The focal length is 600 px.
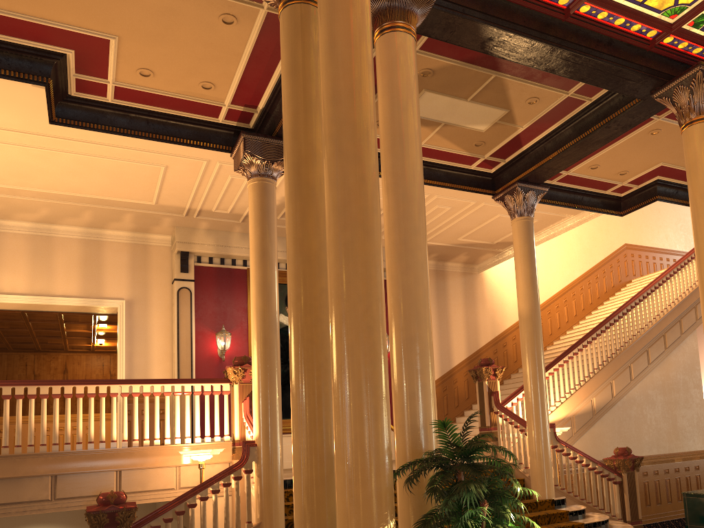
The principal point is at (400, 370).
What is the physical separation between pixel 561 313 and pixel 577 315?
62cm

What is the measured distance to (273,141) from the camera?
758 centimetres

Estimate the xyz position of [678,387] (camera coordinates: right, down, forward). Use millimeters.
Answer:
(6008, 363, 12821)

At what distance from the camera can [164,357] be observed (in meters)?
11.7

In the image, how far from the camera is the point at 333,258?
3.62 m

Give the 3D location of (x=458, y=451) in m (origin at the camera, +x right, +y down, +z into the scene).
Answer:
(0.39, 0.53, 3.91)

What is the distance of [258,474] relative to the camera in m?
7.20

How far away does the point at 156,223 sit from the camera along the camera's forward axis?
11.3 meters

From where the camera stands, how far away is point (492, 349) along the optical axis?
604 inches

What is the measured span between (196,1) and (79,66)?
177 centimetres

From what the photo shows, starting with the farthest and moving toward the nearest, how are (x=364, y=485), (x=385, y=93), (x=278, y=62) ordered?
1. (x=278, y=62)
2. (x=385, y=93)
3. (x=364, y=485)

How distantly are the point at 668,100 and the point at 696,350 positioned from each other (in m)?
7.61

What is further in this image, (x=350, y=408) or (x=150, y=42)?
(x=150, y=42)

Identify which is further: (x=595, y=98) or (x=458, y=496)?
(x=595, y=98)

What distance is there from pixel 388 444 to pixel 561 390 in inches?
328

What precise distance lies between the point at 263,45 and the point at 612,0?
358cm

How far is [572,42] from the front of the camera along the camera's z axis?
6.25m

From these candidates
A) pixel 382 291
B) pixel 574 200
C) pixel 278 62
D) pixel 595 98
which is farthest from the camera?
pixel 574 200

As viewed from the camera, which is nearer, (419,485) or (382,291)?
(382,291)

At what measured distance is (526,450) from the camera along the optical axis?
379 inches

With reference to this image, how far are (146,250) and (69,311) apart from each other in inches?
72.1

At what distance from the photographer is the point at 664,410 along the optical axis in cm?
1252

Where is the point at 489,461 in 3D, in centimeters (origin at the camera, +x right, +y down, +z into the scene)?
(65, 64, 420)
